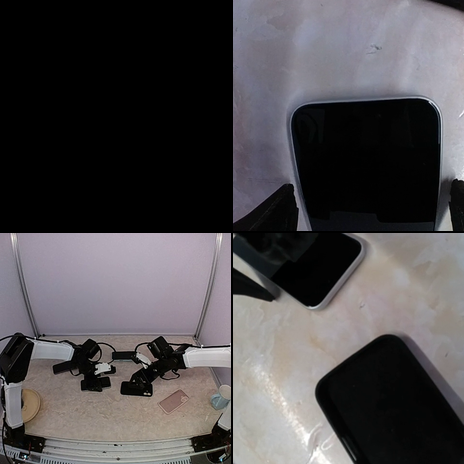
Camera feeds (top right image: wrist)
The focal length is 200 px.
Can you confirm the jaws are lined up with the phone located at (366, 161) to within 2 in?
yes
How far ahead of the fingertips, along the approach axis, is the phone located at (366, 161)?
0.2 in
